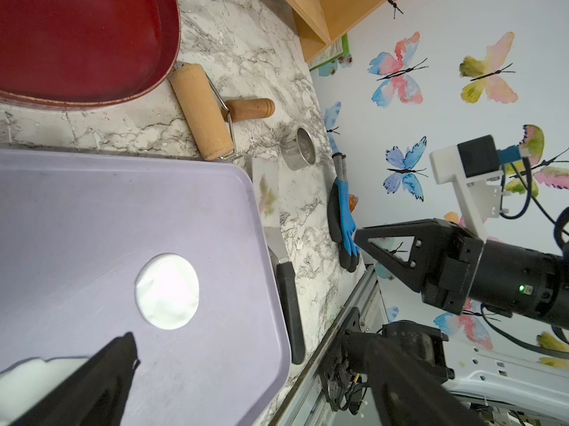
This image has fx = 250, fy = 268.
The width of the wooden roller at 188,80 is 0.04 m.
